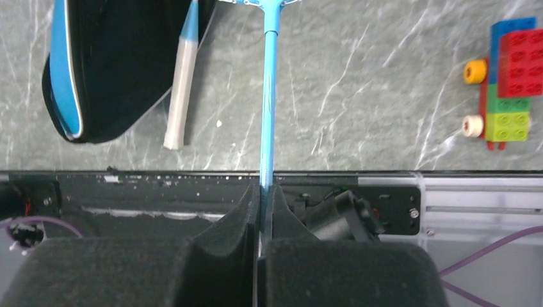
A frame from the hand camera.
**Give the depth of point (56, 100) relative to the camera. Answer in centimeters.**
31.7 centimeters

**Tell me the distance from the viewpoint to point (370, 150). Answer in centimeters.**
38.3 centimeters

**Compare point (380, 85) with point (148, 137): which one is closer to the camera?**
point (380, 85)

**How far back from the lens is point (311, 32) (centimeters)?**
37.2 centimeters

